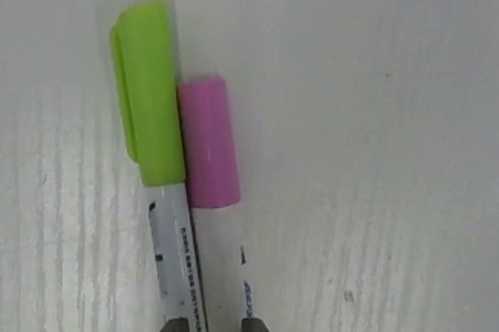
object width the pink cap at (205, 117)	1.1 cm.
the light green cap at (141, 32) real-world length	4.1 cm.
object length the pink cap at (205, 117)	3.0 cm.
